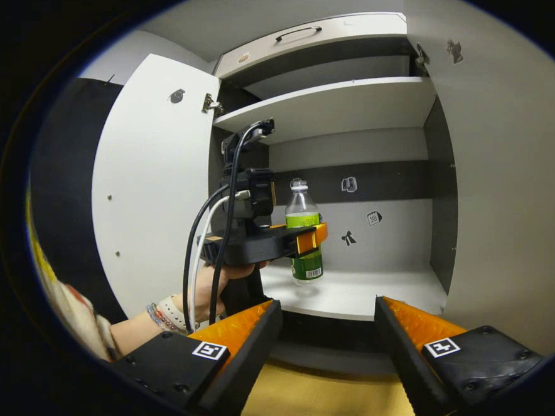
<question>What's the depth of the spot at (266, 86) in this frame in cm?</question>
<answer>50.8 cm.</answer>
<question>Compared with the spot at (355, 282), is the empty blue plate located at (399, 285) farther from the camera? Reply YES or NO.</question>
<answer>This photo doesn't show any empty blue plate.</answer>
